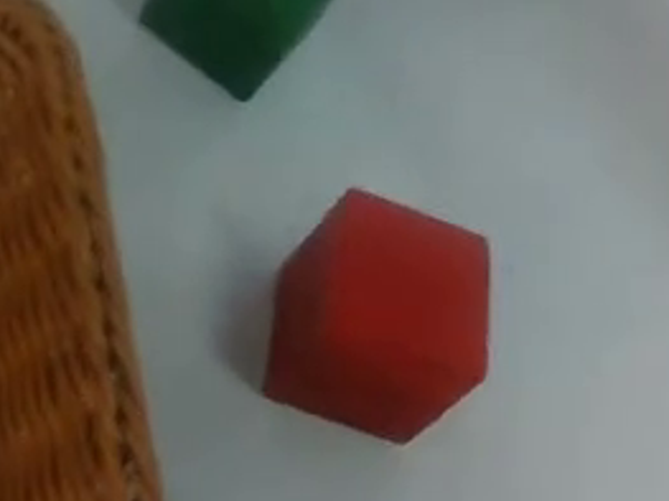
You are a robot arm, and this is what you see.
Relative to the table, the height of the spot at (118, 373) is 6 cm.
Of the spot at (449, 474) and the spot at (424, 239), the spot at (424, 239) is higher.
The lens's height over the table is 38 cm.
